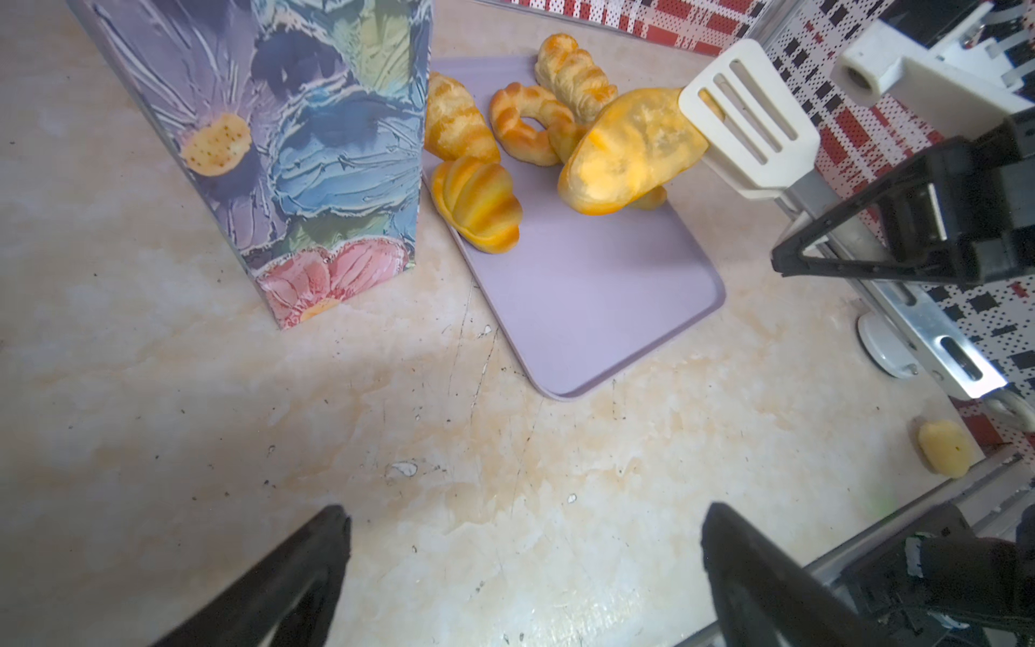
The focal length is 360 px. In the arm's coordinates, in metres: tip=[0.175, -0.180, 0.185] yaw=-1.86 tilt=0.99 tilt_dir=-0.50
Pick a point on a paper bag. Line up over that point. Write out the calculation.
Paper bag: at (313, 140)
Spot straight below the gripper: (444, 530)
Offset right in the image ≈ -0.085 m
Offset up in the image ≈ 0.139 m
Image right, in the arm's axes = (cos(yaw), sin(yaw)) = (cos(-1.86), sin(-1.86)) = (-0.285, -0.958)
Image up, in the arm's axes = (-sin(yaw), cos(yaw)) = (0.958, -0.285)
Move = offset right × image right + offset up × image up = -0.085 × (-0.285, -0.958) + 0.139 × (0.958, -0.285) = (0.157, 0.042) m
Goal = tip + move = (0.175, -0.180) + (0.157, 0.042) = (0.332, -0.138) m
Length of the move = √(0.157² + 0.042²) = 0.163 m
Lined up before the move (within 0.02 m)? 0.163 ≥ 0.02, so no
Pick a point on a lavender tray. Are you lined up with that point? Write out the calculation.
Lavender tray: at (606, 291)
Spot straight below the gripper: (444, 530)
Offset right in the image ≈ 0.143 m
Offset up in the image ≈ 0.195 m
Image right, in the arm's axes = (cos(yaw), sin(yaw)) = (cos(-1.86), sin(-1.86)) = (-0.285, -0.958)
Image up, in the arm's axes = (-sin(yaw), cos(yaw)) = (0.958, -0.285)
Move = offset right × image right + offset up × image up = 0.143 × (-0.285, -0.958) + 0.195 × (0.958, -0.285) = (0.146, -0.193) m
Goal = tip + move = (0.175, -0.180) + (0.146, -0.193) = (0.321, -0.373) m
Length of the move = √(0.146² + (-0.193)²) = 0.242 m
Lined up (within 0.02 m)? 0.242 ≥ 0.02, so no
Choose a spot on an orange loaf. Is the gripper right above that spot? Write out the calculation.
Orange loaf: at (628, 152)
Spot straight below the gripper: (444, 530)
Offset right in the image ≈ 0.076 m
Offset up in the image ≈ 0.187 m
Image right, in the arm's axes = (cos(yaw), sin(yaw)) = (cos(-1.86), sin(-1.86)) = (-0.285, -0.958)
Image up, in the arm's axes = (-sin(yaw), cos(yaw)) = (0.958, -0.285)
Move = offset right × image right + offset up × image up = 0.076 × (-0.285, -0.958) + 0.187 × (0.958, -0.285) = (0.157, -0.126) m
Goal = tip + move = (0.175, -0.180) + (0.157, -0.126) = (0.332, -0.306) m
Length of the move = √(0.157² + (-0.126)²) = 0.201 m
Lined up (within 0.02 m)? 0.201 ≥ 0.02, so no
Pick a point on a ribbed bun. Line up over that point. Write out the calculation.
Ribbed bun: at (475, 204)
Spot straight below the gripper: (444, 530)
Offset right in the image ≈ -0.001 m
Offset up in the image ≈ 0.223 m
Image right, in the arm's axes = (cos(yaw), sin(yaw)) = (cos(-1.86), sin(-1.86)) = (-0.285, -0.958)
Image up, in the arm's axes = (-sin(yaw), cos(yaw)) = (0.958, -0.285)
Move = offset right × image right + offset up × image up = -0.001 × (-0.285, -0.958) + 0.223 × (0.958, -0.285) = (0.214, -0.063) m
Goal = tip + move = (0.175, -0.180) + (0.214, -0.063) = (0.389, -0.243) m
Length of the move = √(0.214² + (-0.063)²) = 0.223 m
Lined up before the move (within 0.02 m)? 0.223 ≥ 0.02, so no
